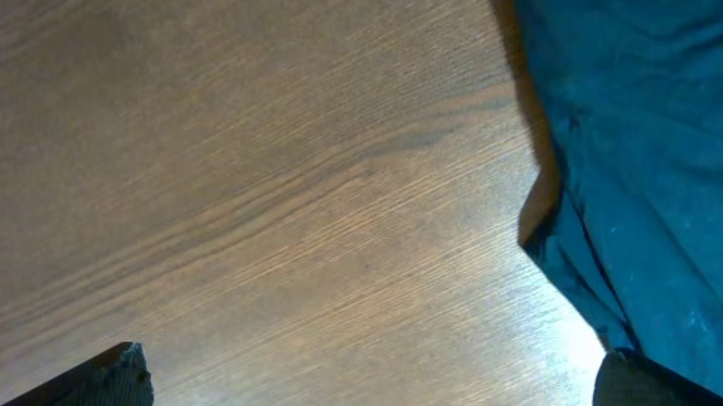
Is it more than 5 in from the camera to the blue garment @ [690, 123]? Answer: yes
Give me the depth of the spot at [289, 133]. Tell me briefly. Answer: The camera sees the spot at [289, 133] at a depth of 12.4 in.
What distance is the spot at [574, 217] from the camera at? Tell me briefly. Answer: From the lens, the spot at [574, 217] is about 11.8 in away.
i need the depth for the spot at [93, 90]
Tell me briefly. Answer: Relative to the camera, the spot at [93, 90] sits at a depth of 12.3 in.
